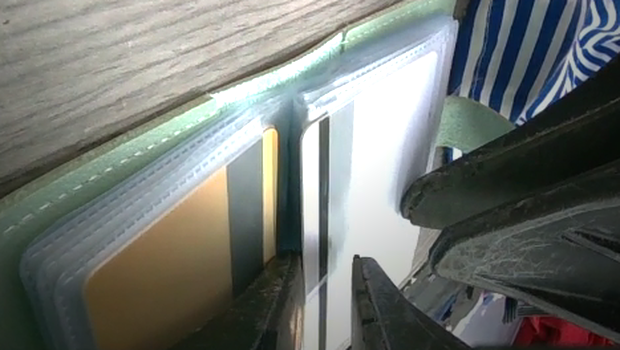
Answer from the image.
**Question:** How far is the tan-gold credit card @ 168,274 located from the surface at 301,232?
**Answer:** roughly 1.7 inches

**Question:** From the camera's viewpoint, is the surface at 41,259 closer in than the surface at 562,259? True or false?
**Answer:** true

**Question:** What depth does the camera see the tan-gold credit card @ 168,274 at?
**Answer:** roughly 4.1 inches

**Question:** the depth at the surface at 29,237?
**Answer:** roughly 3.4 inches

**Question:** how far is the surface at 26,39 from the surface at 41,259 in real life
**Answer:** roughly 1.2 inches

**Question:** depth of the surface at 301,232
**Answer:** roughly 5.5 inches

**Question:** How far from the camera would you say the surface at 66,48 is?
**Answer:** roughly 3.3 inches

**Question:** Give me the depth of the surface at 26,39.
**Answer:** roughly 3.1 inches

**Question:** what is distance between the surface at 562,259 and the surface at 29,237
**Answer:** roughly 5.2 inches

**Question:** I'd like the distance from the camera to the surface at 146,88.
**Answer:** roughly 3.9 inches

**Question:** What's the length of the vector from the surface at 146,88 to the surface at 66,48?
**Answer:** roughly 0.7 inches

